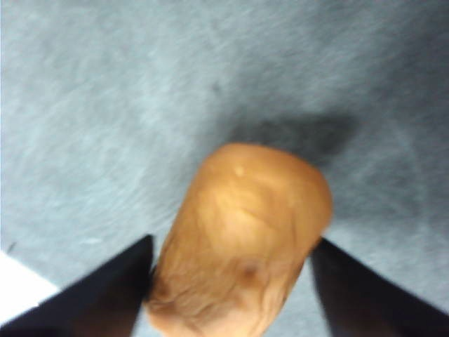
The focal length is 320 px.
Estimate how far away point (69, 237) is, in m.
0.158
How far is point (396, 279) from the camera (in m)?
0.138
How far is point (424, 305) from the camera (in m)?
0.074
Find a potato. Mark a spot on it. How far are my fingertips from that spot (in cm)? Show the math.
Where the fingertips would meet: pixel (232, 243), depth ≈ 12.3 cm
Potato: pixel (255, 213), depth ≈ 8.9 cm
Forward = object depth - fingertip depth = 8.9 - 12.3 = -3.4 cm
Right of the fingertips ≈ 0.6 cm
Down from the fingertips ≈ -1.7 cm
Total distance = √(forward² + right² + down²) = √((-3.4)² + 0.6² + (-1.7)²) = 3.8 cm
